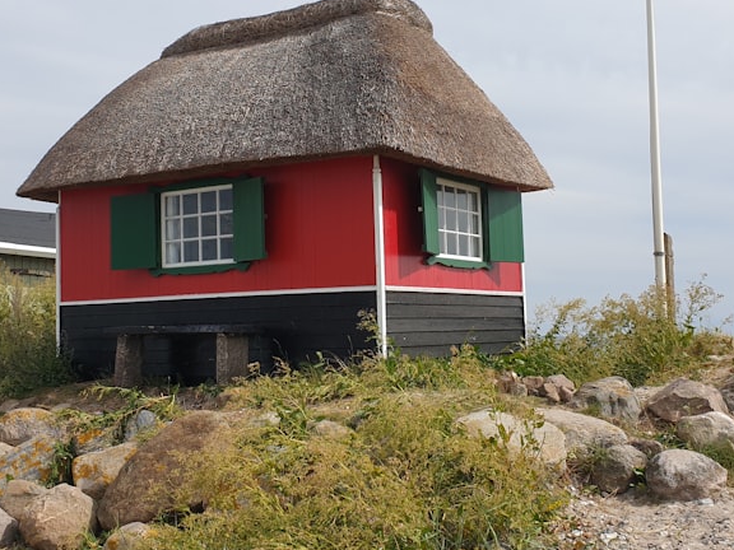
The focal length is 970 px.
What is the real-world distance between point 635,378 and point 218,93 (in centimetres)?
580

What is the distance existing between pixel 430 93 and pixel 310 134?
1.61m

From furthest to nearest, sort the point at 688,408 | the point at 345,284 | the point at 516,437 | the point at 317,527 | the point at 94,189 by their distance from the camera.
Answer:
the point at 94,189 > the point at 345,284 > the point at 688,408 > the point at 516,437 > the point at 317,527

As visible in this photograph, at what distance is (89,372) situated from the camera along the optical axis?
40.8 ft

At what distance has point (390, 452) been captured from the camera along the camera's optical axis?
564 cm

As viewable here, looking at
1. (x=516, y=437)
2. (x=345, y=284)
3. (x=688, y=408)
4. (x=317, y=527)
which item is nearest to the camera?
(x=317, y=527)

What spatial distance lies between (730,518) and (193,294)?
7.11 metres

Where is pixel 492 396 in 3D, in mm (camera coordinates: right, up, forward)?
(912, -881, 7082)

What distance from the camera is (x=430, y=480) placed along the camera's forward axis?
5242 mm

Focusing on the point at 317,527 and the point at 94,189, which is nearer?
the point at 317,527

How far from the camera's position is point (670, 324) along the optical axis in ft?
34.2

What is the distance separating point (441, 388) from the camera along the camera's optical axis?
7.76 meters

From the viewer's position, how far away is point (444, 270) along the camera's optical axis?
11.3 metres

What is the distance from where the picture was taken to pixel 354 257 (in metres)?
10.4

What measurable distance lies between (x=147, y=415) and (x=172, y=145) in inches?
154

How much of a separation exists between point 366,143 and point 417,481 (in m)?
5.18

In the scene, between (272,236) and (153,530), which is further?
(272,236)

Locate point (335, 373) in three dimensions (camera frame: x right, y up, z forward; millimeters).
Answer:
(-297, -940, 9347)

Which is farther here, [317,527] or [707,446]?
[707,446]

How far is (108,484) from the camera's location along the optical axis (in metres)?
7.11

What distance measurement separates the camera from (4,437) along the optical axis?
345 inches

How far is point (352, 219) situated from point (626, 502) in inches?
197

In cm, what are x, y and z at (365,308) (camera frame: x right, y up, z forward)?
(-2, -35, 1030)
